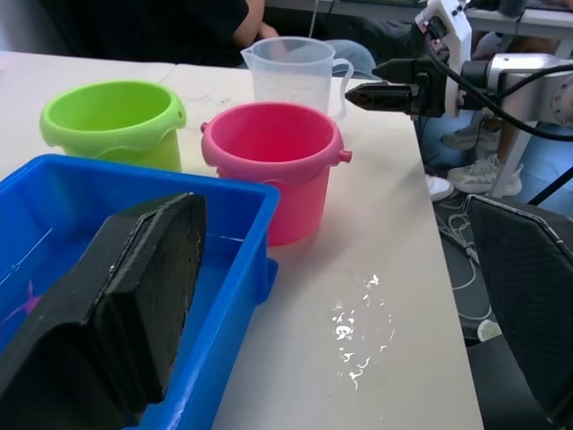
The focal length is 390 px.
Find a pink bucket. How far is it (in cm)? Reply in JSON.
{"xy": [284, 145], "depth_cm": 37.6}
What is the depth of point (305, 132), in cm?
36.2
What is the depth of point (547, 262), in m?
0.07
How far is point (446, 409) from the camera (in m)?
0.24
